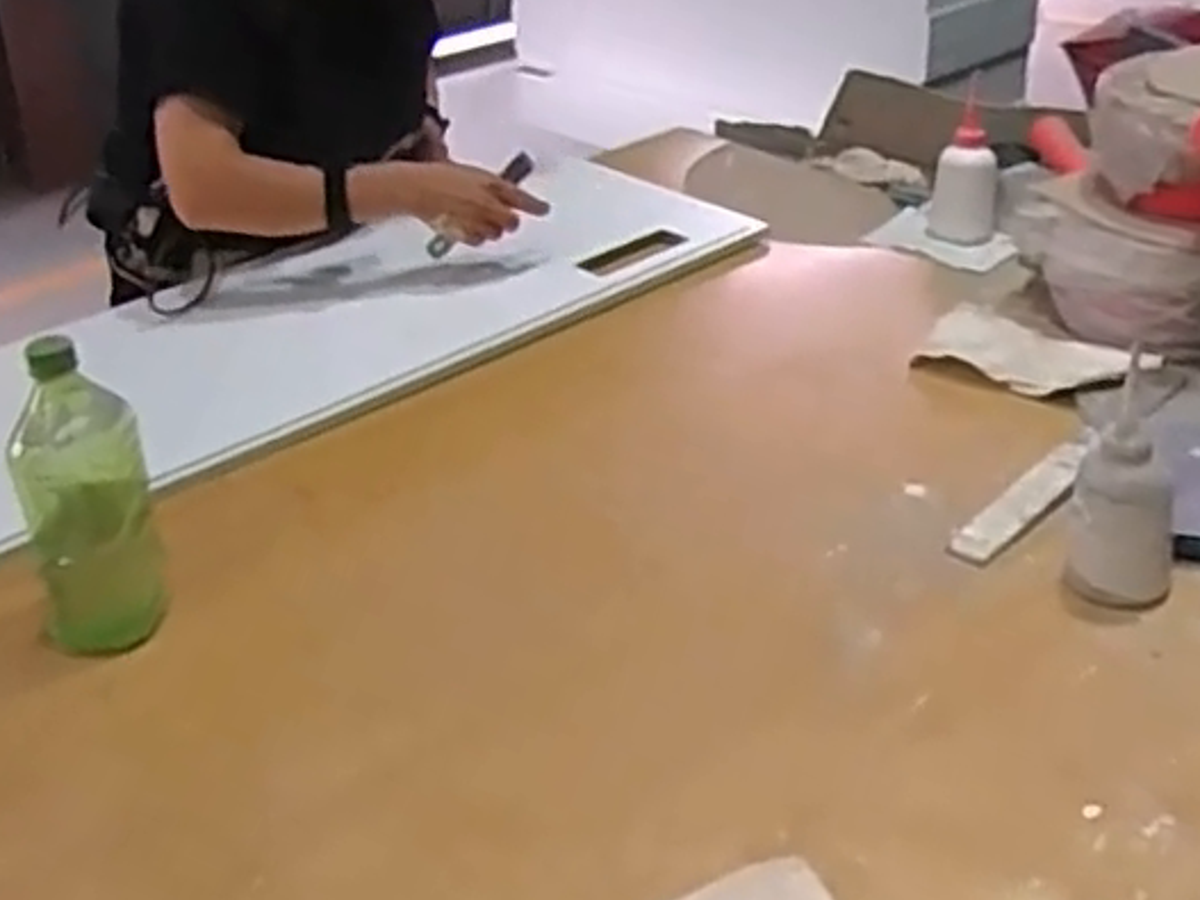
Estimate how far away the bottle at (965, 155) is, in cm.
142.8
